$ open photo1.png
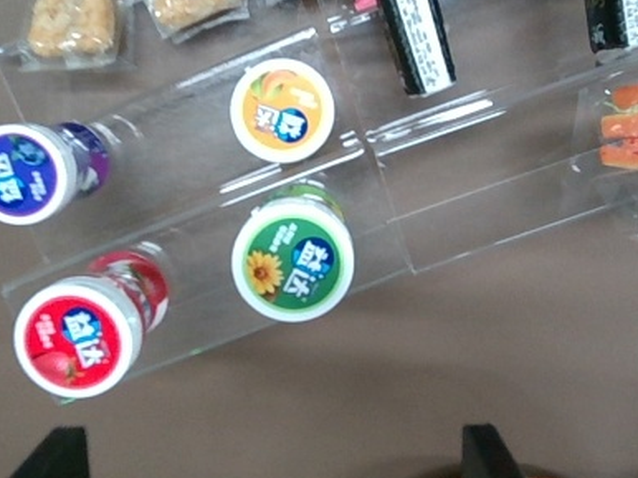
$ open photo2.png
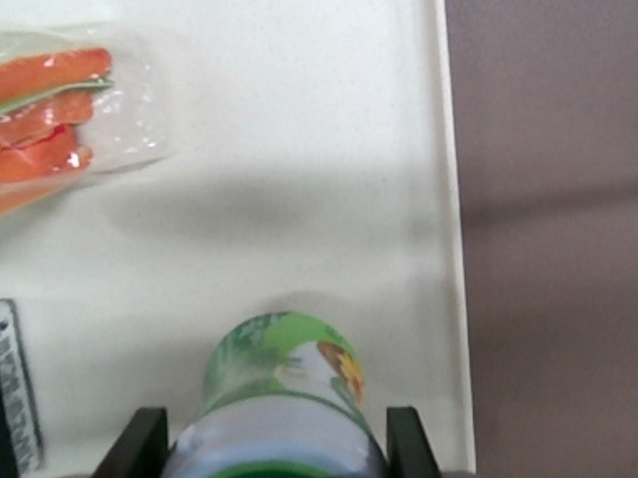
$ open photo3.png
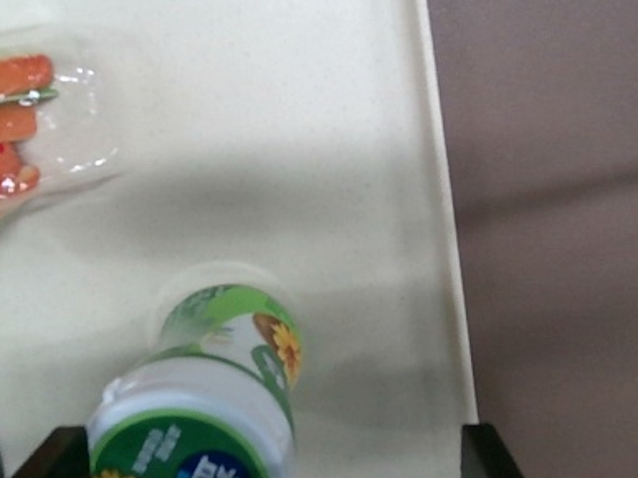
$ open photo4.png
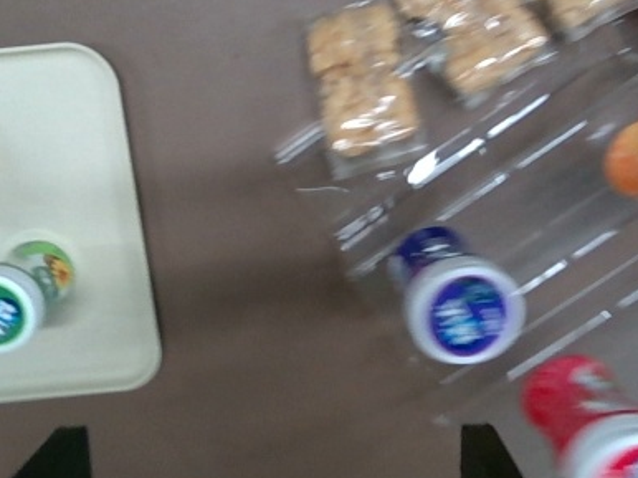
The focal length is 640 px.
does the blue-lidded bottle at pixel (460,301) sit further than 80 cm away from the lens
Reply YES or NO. NO.
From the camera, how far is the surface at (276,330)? 50.8 cm.
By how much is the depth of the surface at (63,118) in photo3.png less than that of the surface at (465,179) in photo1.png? 29.5 cm.
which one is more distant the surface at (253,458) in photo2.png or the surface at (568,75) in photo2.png The surface at (568,75) in photo2.png.
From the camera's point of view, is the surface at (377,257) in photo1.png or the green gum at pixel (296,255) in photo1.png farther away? The surface at (377,257) in photo1.png.
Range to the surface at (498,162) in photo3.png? 21.7 cm.
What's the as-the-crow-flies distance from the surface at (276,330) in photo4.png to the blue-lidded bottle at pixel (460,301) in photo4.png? 21.8 cm.
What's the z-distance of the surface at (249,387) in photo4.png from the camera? 52.1 cm.
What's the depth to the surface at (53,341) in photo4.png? 50.1 cm.
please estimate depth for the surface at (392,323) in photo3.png 23.0 cm.
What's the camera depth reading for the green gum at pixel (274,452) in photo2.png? 12.4 cm.
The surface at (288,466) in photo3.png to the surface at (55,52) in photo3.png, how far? 15.1 cm.
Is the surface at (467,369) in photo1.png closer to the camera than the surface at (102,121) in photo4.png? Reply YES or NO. NO.
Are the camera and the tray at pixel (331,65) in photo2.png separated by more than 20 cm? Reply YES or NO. YES.
